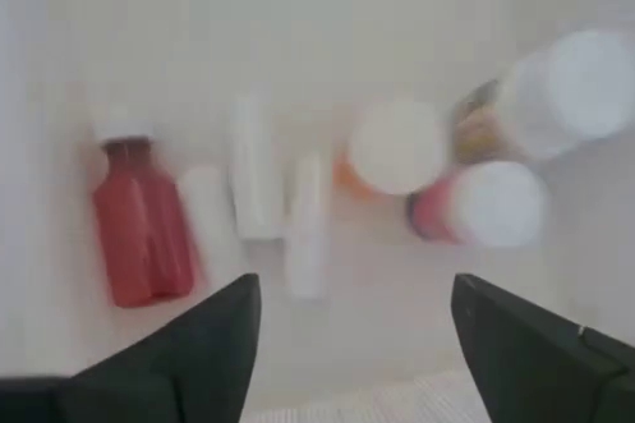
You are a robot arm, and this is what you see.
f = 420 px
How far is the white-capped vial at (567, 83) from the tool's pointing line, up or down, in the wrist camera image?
Move 2.1 in up.
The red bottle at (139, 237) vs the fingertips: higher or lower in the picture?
In the picture, the red bottle at (139, 237) appears higher than the fingertips.
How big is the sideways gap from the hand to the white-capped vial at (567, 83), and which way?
Roughly 4.1 in right for the white-capped vial at (567, 83).
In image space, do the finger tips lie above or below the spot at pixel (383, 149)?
In the picture, the finger tips are below the spot at pixel (383, 149).
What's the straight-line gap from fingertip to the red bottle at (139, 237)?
6.0 in from the fingertips.
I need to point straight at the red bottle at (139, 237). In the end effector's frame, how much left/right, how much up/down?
The alignment correction needed for the red bottle at (139, 237) in the gripper's own frame is 4.1 in left and 1.0 in down.
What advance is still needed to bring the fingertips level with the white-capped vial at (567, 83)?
Approx. 4.0 in.
